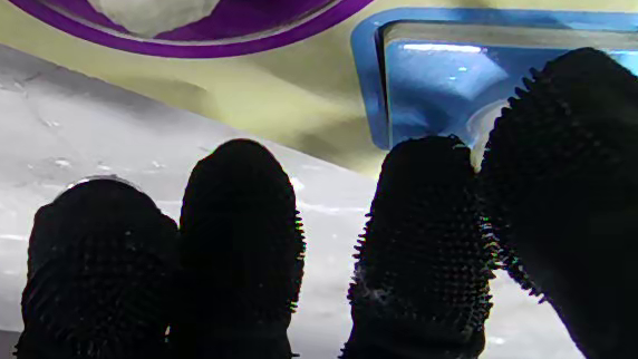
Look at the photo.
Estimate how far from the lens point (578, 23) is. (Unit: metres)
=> 0.09 meters.
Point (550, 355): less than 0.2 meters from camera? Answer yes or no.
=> No.
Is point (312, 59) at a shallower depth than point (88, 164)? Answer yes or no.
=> Yes.
